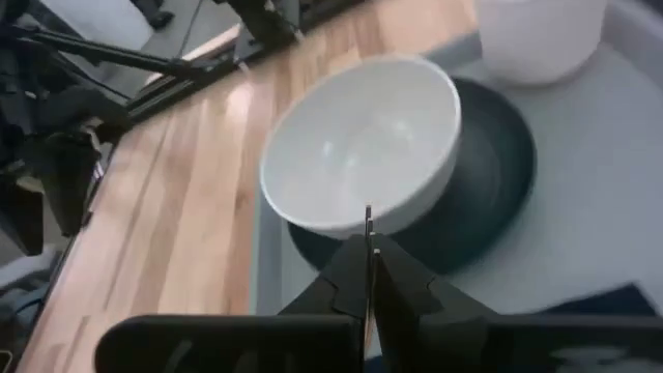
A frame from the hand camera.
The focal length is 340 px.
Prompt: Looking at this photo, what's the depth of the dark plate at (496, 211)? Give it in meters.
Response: 0.222 meters

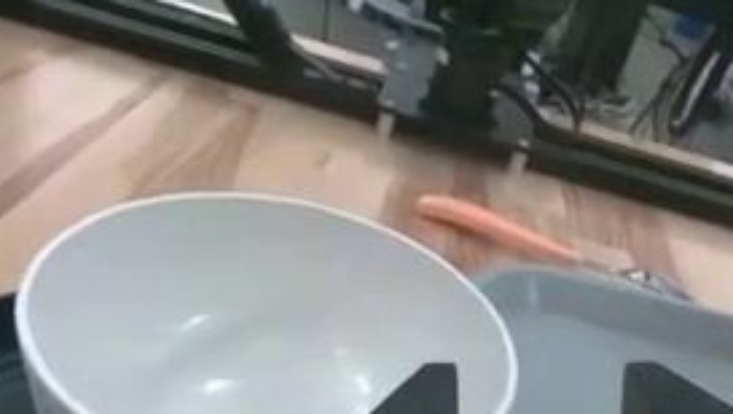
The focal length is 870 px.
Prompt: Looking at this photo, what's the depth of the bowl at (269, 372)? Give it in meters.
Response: 0.327 meters

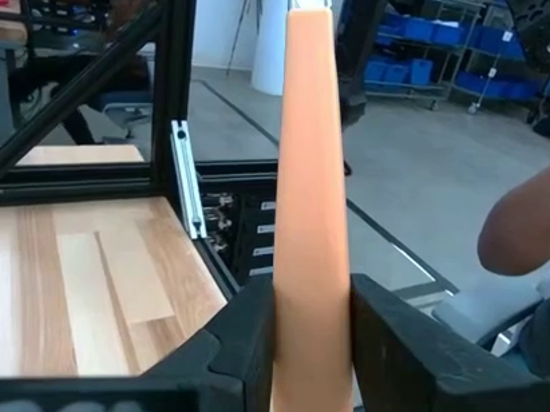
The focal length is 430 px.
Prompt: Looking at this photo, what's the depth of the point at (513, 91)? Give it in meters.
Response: 5.691 meters

